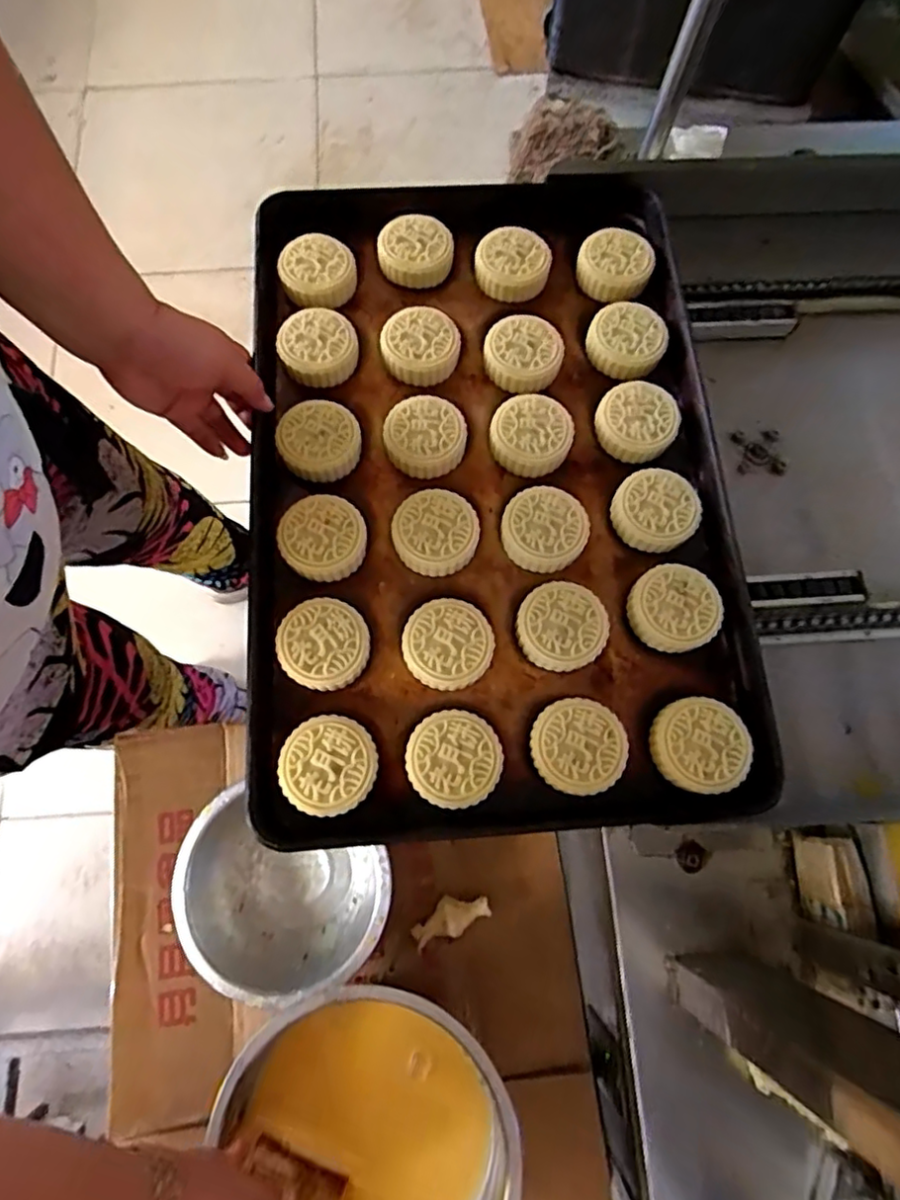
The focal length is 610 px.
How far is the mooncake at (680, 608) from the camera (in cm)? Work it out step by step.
Endpoints: (625, 608), (723, 608)
Actual size ≈ 8.0 cm
Apparent size = 723 − 625 = 98 px
Depth = focal length × actual size ÷ apparent size = 610 × 8.0 ÷ 98 = 49.8 cm
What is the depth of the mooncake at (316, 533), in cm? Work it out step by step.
Endpoints: (276, 538), (368, 538)
Actual size ≈ 7.6 cm
Apparent size = 368 − 276 = 92 px
Depth = focal length × actual size ÷ apparent size = 610 × 7.6 ÷ 92 = 50.4 cm
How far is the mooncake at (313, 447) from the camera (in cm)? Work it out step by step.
Endpoints: (275, 442), (362, 442)
Actual size ≈ 7.6 cm
Apparent size = 362 − 275 = 87 px
Depth = focal length × actual size ÷ apparent size = 610 × 7.6 ÷ 87 = 53.3 cm
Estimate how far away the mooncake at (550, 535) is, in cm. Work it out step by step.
Endpoints: (500, 530), (590, 530)
Actual size ≈ 7.6 cm
Apparent size = 590 − 500 = 90 px
Depth = focal length × actual size ÷ apparent size = 610 × 7.6 ÷ 90 = 51.5 cm
